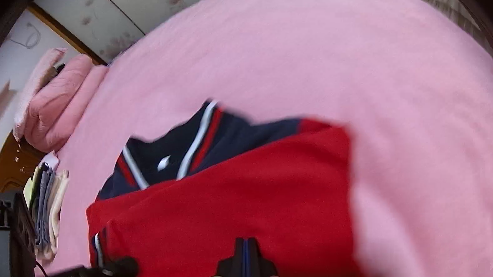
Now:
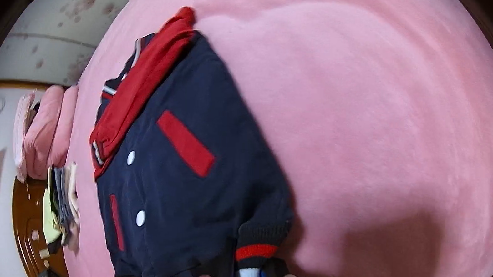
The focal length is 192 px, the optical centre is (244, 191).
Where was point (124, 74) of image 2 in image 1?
[166, 159]
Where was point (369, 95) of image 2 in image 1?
out of view
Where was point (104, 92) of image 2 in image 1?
[129, 160]
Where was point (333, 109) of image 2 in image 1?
out of view
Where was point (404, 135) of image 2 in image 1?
out of view
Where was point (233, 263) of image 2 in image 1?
on the gripper
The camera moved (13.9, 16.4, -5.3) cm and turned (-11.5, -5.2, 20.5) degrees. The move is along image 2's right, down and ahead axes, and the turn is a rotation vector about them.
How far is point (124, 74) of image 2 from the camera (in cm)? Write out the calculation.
Match in image 1: (166, 159)
Lens distortion: too large to triangulate
Estimated depth ≈ 24.8 cm
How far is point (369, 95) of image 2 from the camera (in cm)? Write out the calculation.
Match in image 1: out of view, so can't triangulate
Estimated depth ≈ 8.3 cm
